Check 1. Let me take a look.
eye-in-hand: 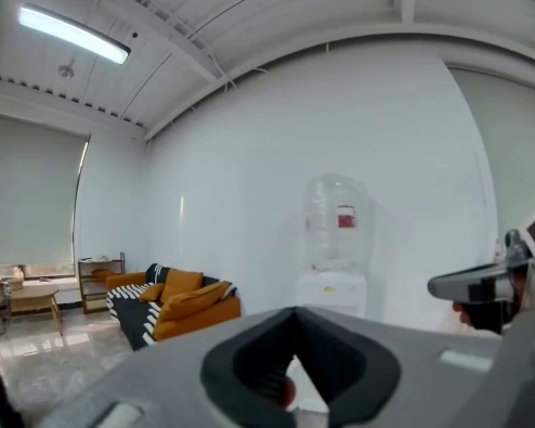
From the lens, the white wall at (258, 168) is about 1.35 metres away.
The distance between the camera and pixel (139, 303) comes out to 1.29 metres.
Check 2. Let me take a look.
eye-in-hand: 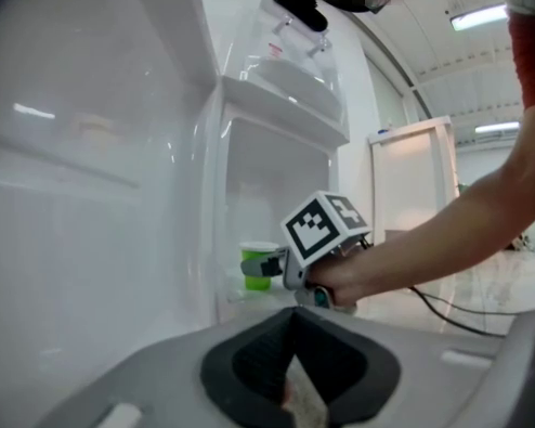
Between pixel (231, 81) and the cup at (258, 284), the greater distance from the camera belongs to the cup at (258, 284).
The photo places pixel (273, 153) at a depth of 0.35 metres.
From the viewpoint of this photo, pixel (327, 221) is 0.15 metres away.
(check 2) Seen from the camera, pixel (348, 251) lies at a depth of 0.17 metres.
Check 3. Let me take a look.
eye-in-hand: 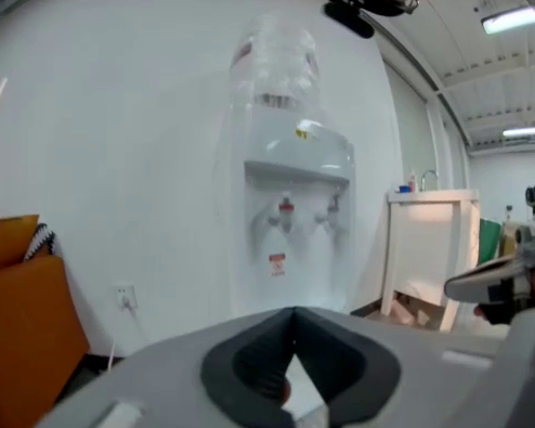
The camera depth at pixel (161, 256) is 0.48 metres.
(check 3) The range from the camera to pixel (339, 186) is 0.33 metres.
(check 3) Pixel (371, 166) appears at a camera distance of 0.79 metres.
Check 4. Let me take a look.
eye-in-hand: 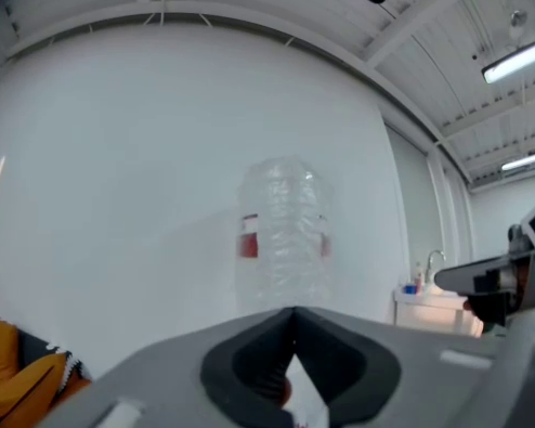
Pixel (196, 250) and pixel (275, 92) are 0.95 metres apart.
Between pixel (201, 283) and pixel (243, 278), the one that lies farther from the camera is pixel (201, 283).
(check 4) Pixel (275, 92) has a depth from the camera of 0.86 metres.
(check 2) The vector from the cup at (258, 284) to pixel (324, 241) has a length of 0.17 metres.
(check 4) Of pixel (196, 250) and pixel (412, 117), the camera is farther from pixel (412, 117).
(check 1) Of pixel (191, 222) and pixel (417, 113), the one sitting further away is pixel (191, 222).
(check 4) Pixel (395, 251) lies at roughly 0.89 metres from the camera.
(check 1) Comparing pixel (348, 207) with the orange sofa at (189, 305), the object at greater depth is the orange sofa at (189, 305).
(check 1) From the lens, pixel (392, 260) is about 0.79 metres away.
